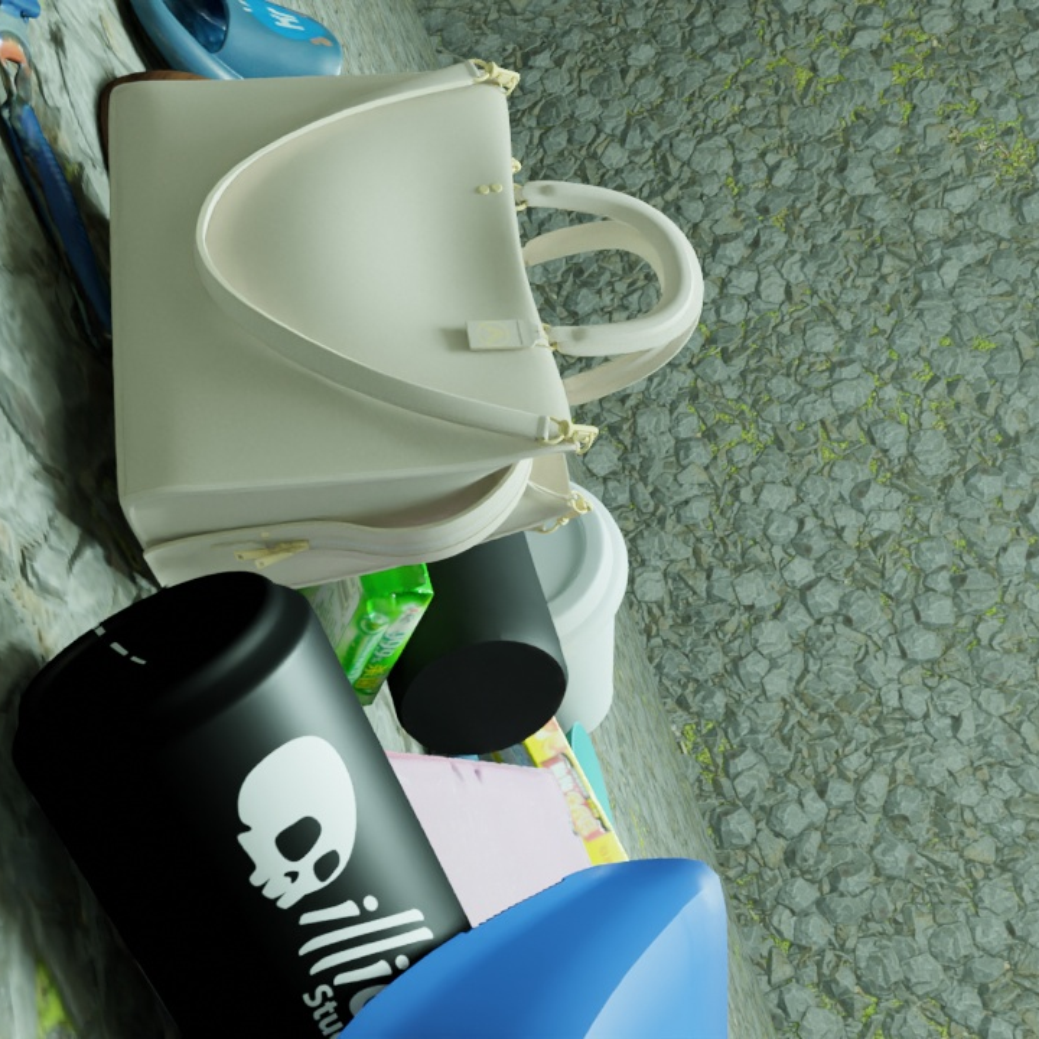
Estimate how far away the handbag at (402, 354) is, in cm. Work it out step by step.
Edges: (111, 314), (702, 314)
Real span ~ 20.7 cm
Span in the image = 702 - 111 = 591 px
Focal length ~ 1320 px
Depth = focal length * real span / span in the image = 1320 * 20.7 / 591 = 46.2 cm
